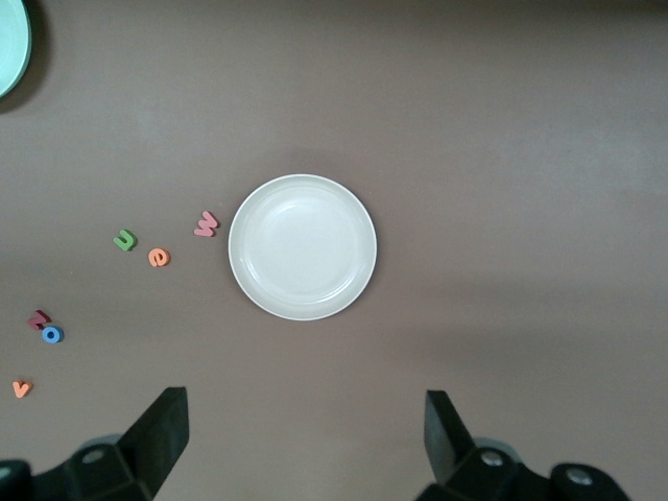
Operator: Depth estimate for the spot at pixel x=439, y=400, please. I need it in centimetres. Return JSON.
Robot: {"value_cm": 13.6}
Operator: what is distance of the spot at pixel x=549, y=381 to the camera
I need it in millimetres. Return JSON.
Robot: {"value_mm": 597}
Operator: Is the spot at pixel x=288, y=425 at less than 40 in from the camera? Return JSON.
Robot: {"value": true}
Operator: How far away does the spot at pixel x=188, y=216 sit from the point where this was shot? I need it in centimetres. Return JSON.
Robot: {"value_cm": 56.7}
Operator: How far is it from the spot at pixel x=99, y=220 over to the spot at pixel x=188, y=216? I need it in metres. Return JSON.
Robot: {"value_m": 0.128}
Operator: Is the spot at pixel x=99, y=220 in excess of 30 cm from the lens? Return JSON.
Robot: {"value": true}
